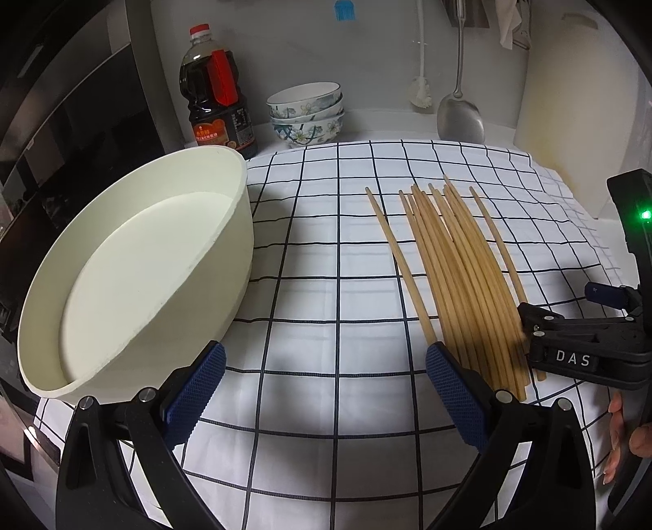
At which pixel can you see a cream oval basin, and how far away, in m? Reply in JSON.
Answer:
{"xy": [134, 265], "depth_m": 0.198}

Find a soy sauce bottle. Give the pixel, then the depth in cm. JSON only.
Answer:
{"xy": [218, 93], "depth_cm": 27.5}

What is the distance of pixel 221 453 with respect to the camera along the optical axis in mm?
111

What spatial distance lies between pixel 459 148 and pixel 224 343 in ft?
1.27

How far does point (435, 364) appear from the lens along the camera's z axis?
0.10m

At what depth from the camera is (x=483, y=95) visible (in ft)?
1.09

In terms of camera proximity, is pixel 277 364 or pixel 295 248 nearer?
pixel 277 364

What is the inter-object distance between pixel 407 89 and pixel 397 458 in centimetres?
51.5

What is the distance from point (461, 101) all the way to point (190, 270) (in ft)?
1.48

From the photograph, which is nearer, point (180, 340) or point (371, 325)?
point (180, 340)

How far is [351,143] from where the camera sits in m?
0.33

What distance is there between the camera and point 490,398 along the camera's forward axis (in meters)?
0.06

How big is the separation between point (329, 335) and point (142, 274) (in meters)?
0.18

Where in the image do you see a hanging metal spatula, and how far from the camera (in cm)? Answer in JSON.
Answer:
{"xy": [460, 118], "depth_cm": 30.4}

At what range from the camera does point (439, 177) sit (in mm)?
285

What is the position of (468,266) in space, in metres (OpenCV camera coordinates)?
(0.120, -0.006, 0.186)

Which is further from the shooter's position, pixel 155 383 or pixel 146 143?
pixel 146 143

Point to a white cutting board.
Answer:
[578, 102]

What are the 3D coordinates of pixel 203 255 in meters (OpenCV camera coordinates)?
(-0.058, -0.008, 0.108)

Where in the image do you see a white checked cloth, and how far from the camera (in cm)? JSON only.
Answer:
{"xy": [326, 244], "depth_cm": 22.0}

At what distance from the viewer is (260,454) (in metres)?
0.11

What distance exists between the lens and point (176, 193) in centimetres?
26.6
